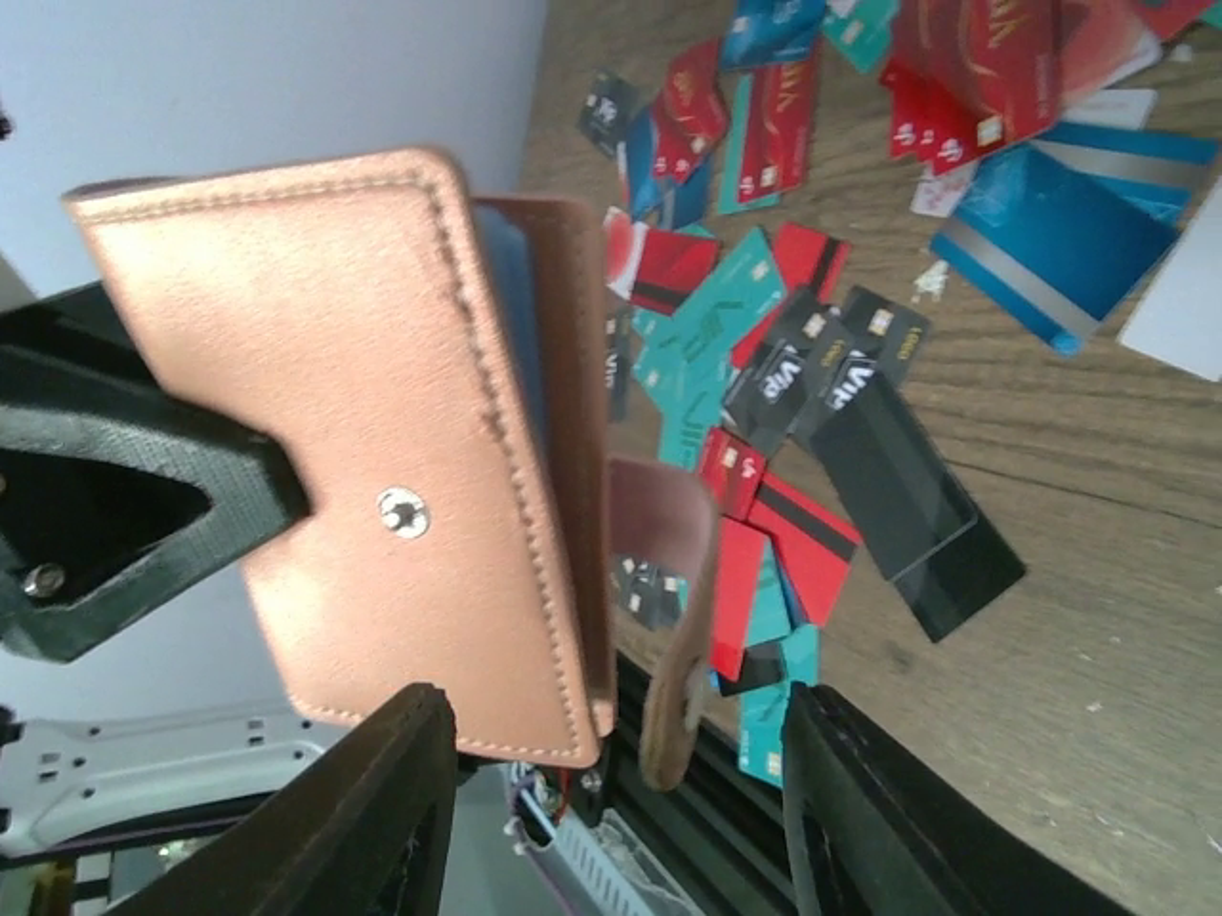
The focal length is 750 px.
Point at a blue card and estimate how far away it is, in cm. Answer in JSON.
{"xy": [1037, 233], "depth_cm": 29.4}
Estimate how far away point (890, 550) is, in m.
0.339
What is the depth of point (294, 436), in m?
0.117
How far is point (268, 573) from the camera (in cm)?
13.9
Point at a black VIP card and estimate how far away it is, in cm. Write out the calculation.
Pixel: (804, 348)
Endpoints: (747, 440), (828, 311)
Span in pixels = √((828 - 747)² + (440 - 311)²) = 152 px
Physical span ≈ 8.4 cm
Distance from the camera = focal length · physical span / span in pixels = 750 · 8.4 / 152 = 41.4 cm
